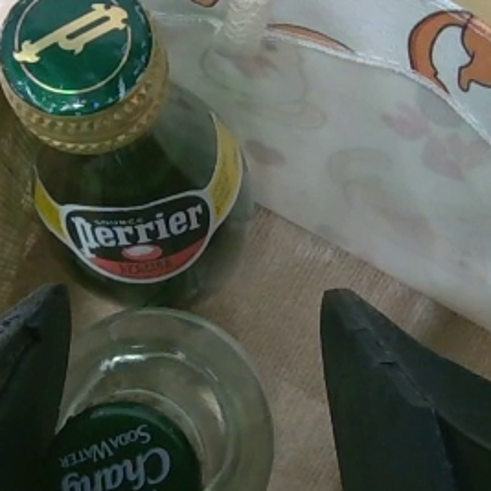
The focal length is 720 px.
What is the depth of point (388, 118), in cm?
20.4
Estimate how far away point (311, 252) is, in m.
0.291
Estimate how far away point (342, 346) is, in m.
0.120
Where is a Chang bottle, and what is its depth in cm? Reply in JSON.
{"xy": [160, 456], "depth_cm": 11.4}
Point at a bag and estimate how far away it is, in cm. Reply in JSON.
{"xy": [422, 162], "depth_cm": 20.8}
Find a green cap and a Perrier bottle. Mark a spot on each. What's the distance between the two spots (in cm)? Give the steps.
Green cap: pixel (124, 480), depth ≈ 11.4 cm
Perrier bottle: pixel (144, 199), depth ≈ 15.5 cm
Offset in the image plane ≈ 4.5 cm
Depth offset = 15.5 - 11.4 = 4.1 cm
Total distance = √(offset in the image plane² + depth offset²) = √(4.5² + 4.1²) = 6.1 cm
